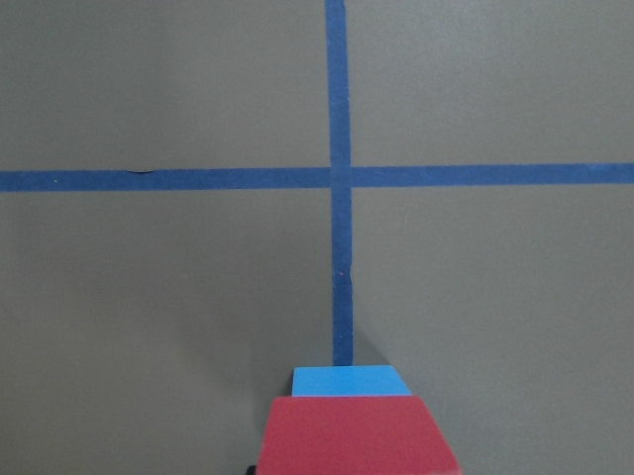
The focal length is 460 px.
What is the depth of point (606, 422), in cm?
22.7
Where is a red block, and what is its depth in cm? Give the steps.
Pixel: (318, 435)
Opposite edges: (264, 435), (442, 435)
Size in the image = 442 - 264 = 178 px
Actual size: about 5.1 cm
Depth = focal length * actual size / size in the image = 460 * 5.1 / 178 = 13.2 cm
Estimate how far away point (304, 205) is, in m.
0.22
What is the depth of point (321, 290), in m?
0.22
